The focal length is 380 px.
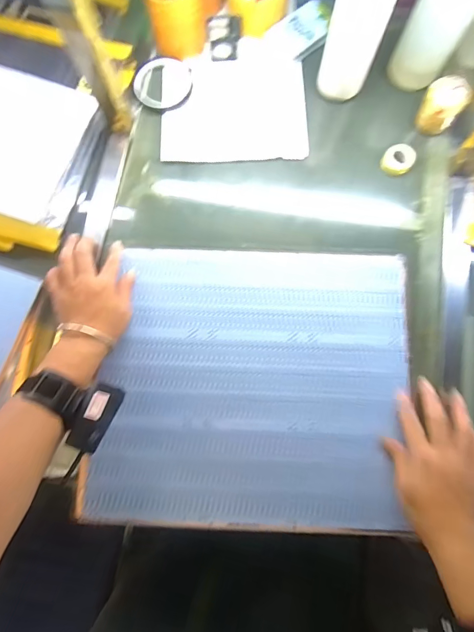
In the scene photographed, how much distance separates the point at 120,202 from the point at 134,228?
0.140ft

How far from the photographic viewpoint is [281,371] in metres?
0.494

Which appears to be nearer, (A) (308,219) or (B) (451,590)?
(B) (451,590)

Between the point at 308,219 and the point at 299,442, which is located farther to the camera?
the point at 308,219

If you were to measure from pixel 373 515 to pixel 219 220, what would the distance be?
1.390ft

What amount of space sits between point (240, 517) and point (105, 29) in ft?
2.461

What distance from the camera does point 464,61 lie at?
0.578 metres

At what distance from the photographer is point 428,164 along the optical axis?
549 millimetres

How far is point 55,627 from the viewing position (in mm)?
795

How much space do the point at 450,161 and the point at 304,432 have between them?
438mm

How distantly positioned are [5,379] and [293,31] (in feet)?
2.149

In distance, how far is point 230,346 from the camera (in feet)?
1.641

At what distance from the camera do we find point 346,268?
1.677 feet

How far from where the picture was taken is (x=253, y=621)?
74.8 centimetres

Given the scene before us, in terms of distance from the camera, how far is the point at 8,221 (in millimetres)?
573

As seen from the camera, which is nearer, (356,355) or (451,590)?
(451,590)

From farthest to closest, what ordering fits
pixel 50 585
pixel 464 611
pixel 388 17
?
pixel 50 585, pixel 388 17, pixel 464 611

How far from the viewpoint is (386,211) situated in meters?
0.530

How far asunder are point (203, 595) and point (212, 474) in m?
0.519

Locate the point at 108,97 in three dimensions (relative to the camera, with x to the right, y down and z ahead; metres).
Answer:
(-0.167, -0.285, 0.484)

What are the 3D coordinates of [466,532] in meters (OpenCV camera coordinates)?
(0.219, 0.206, 0.372)

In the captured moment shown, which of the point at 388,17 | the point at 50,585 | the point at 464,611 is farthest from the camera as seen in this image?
the point at 50,585

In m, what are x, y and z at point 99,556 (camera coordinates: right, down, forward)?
(-0.309, 0.541, 0.880)
